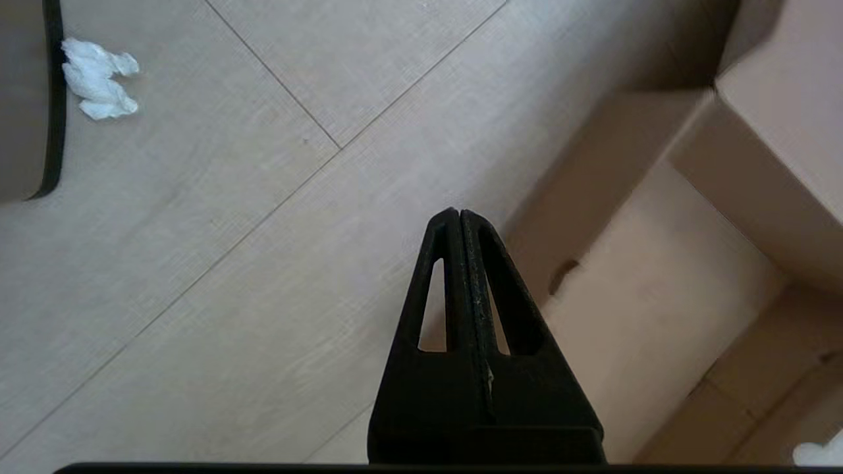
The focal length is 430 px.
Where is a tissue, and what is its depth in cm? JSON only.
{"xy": [92, 66], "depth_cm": 32.4}
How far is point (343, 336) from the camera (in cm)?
44.1
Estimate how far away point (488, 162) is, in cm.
41.1
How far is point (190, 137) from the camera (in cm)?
36.3
